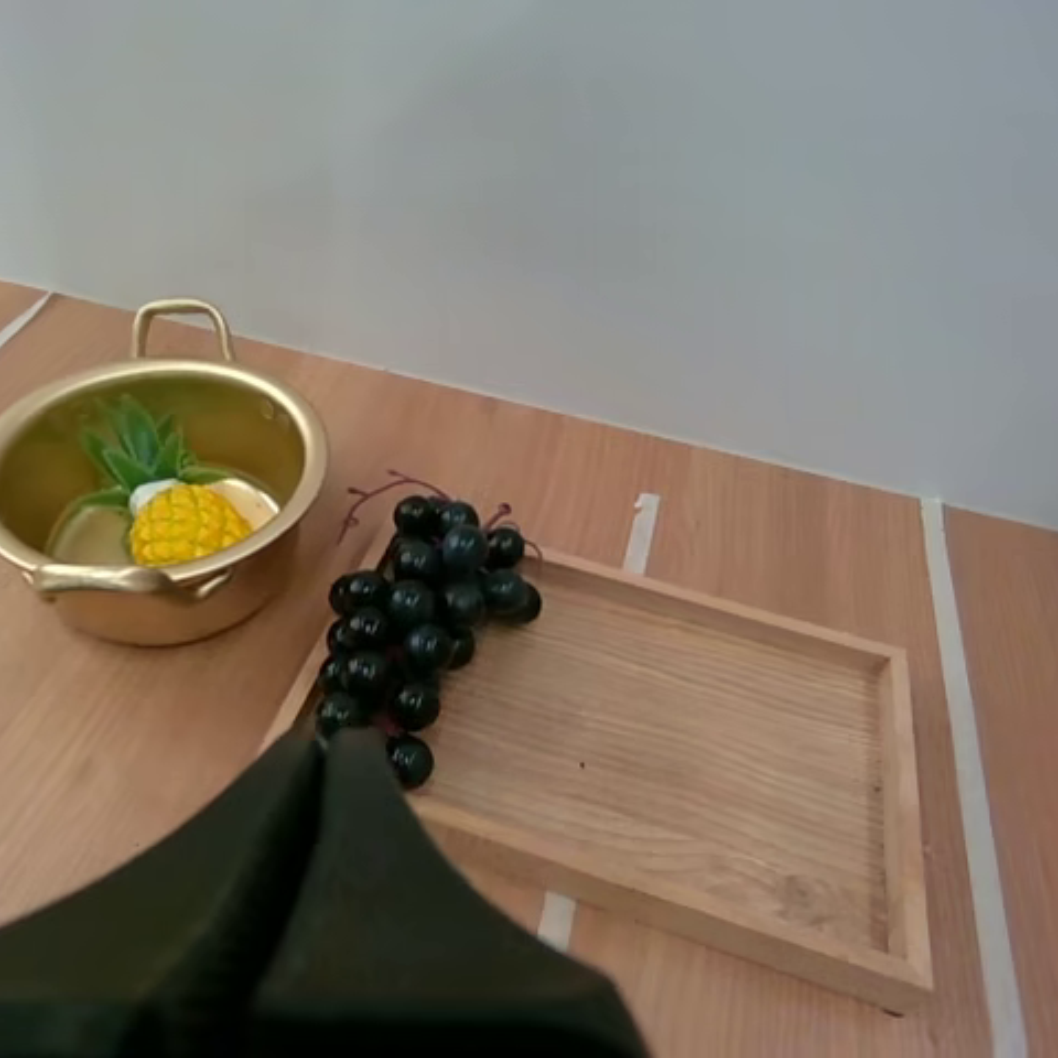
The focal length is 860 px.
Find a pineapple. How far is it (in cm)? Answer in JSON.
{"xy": [190, 523], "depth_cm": 39.3}
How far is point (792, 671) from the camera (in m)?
0.409
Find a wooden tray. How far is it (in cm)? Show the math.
Position in the image: (686, 752)
Endpoints: (453, 678), (920, 838)
Apparent size = √((920 - 453)² + (838 - 678)²) = 494 px
Actual size ≈ 20.1 cm
Depth = focal length · actual size / apparent size = 860 · 20.1 / 494 = 35.0 cm
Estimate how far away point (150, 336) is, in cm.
60.1
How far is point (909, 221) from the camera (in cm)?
41.7
